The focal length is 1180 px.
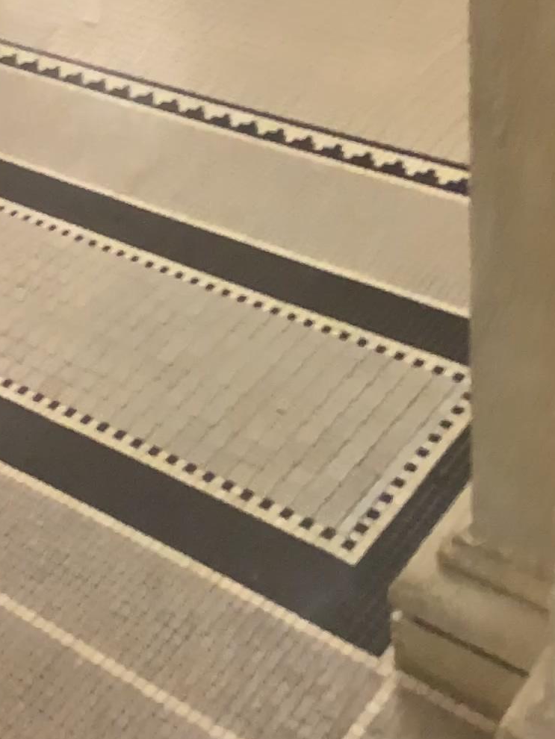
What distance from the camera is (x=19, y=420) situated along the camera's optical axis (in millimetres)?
2103

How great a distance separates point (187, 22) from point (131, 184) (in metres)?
0.79

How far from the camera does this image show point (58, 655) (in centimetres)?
171

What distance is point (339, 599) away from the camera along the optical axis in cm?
173

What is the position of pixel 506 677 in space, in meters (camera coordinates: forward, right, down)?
(1.49, 0.29, 0.39)

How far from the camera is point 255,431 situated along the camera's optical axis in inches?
79.0

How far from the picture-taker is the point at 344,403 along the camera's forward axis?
202 cm

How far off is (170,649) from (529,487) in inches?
24.6

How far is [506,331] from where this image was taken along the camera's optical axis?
1.23 metres

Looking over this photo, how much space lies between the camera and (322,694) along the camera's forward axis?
1610 mm

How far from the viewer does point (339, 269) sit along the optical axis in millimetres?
2316

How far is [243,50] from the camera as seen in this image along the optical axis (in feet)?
10.0

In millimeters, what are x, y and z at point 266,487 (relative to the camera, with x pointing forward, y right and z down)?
(1904, -18, 191)

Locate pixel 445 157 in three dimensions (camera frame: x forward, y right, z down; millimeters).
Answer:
(2576, 368, -465)
